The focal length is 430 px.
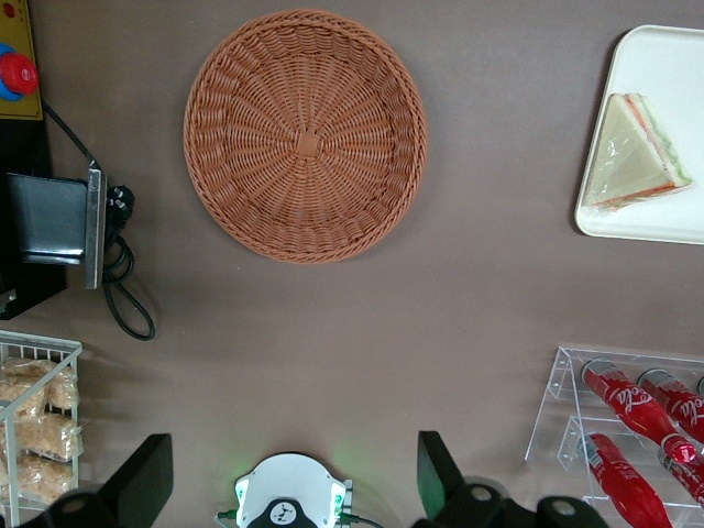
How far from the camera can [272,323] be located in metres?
0.637

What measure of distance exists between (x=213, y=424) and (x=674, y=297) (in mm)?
740

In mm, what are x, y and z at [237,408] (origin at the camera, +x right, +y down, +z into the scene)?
(-188, 222, 680)

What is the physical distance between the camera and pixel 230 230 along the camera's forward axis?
0.537 metres

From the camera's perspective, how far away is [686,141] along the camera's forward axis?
568mm

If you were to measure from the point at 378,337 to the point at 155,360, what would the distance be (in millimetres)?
344

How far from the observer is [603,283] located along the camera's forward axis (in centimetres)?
62.7

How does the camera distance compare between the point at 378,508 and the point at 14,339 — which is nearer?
the point at 14,339

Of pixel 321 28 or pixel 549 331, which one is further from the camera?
pixel 549 331

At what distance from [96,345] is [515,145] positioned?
671 millimetres

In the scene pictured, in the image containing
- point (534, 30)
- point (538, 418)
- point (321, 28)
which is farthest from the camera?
point (538, 418)

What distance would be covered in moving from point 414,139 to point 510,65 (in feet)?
0.531

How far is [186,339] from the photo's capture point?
642mm

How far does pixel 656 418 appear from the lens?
0.545 m

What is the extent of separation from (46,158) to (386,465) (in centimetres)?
67.9

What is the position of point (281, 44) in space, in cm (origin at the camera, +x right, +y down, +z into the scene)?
(-8.7, -26.5, 50.0)

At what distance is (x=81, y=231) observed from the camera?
1.744ft

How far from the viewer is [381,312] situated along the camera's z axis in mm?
635

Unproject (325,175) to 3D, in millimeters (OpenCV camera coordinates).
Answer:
(-39, -123, 560)

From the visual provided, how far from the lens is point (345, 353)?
655 mm

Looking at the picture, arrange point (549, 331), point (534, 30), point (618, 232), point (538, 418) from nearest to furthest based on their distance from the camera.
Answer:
1. point (534, 30)
2. point (618, 232)
3. point (549, 331)
4. point (538, 418)

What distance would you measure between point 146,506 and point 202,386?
58.4cm
